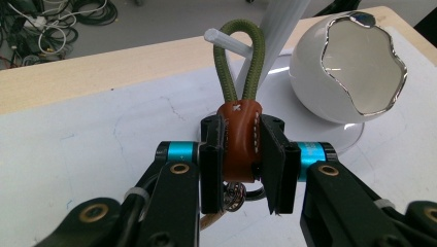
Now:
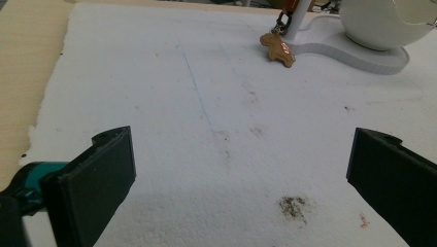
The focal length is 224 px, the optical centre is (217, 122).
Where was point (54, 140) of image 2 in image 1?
out of view
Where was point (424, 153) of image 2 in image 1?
out of view
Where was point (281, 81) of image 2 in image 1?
[215, 230]
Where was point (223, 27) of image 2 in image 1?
[137, 125]
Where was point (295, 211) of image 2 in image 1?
out of view
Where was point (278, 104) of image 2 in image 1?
out of view
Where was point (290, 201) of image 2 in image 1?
out of view
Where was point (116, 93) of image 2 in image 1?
out of view
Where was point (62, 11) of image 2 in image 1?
out of view
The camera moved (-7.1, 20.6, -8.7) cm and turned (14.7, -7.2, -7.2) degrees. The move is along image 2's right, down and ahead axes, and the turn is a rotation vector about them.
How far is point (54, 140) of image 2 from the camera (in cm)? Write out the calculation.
In image 1: out of view, so can't triangulate
Depth by eye ≈ 16.3 cm
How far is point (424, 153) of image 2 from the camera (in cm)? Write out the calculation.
In image 1: out of view, so can't triangulate
Depth by eye ≈ 22.9 cm
